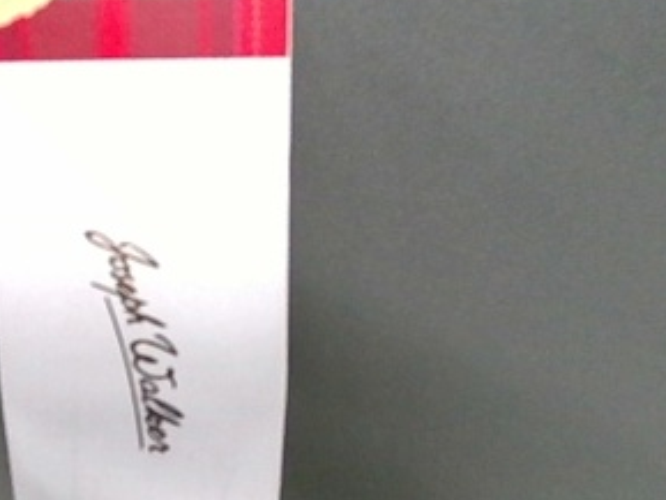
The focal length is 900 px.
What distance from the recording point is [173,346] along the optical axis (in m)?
0.119

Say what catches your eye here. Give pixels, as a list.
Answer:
- white label band (139, 323)

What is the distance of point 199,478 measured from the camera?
0.124 metres

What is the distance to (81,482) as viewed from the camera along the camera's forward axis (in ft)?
0.402

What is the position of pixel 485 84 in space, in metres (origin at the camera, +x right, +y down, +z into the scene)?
(0.031, -0.034, 0.197)

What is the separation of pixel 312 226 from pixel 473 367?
0.049 metres

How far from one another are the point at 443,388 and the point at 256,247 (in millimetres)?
102

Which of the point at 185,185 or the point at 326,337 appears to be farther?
the point at 326,337

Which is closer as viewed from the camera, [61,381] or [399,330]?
[61,381]

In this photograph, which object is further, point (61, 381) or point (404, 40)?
point (404, 40)

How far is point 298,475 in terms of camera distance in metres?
0.213

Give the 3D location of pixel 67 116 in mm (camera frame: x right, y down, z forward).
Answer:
(-34, -17, 113)

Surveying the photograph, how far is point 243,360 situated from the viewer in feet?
0.402

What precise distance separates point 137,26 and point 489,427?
0.452ft

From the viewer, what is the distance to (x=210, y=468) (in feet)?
0.408

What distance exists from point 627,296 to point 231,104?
0.124m

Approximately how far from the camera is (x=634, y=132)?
20.1cm

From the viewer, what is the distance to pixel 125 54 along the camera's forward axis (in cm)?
11.1
